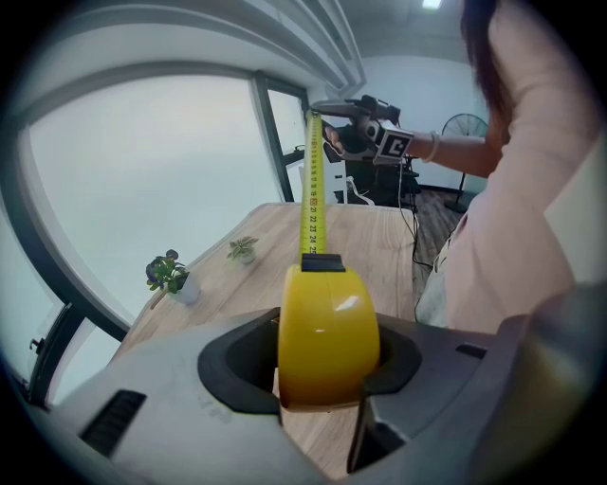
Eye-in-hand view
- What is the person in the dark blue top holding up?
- The top is pale pink, not dark blue; they're holding up another gripper.
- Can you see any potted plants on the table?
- Yes, two small ones.
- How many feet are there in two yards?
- Six feet.
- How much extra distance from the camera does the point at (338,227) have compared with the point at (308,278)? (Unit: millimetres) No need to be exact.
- Close to 399mm.
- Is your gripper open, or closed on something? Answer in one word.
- Closed
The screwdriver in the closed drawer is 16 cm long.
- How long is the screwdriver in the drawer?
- The screwdriver in the drawer is 16 cm long.
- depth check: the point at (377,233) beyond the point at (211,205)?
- no
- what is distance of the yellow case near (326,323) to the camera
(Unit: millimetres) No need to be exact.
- About 62mm.
